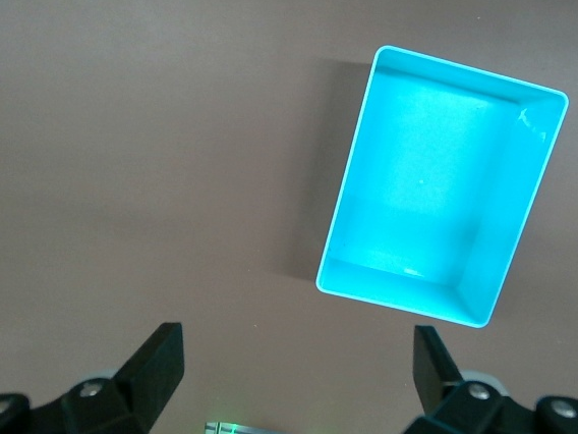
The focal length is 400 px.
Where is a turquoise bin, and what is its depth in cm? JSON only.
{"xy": [453, 141], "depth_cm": 57.7}
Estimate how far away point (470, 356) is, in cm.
65.1
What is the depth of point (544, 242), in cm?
61.0
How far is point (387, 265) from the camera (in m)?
0.617
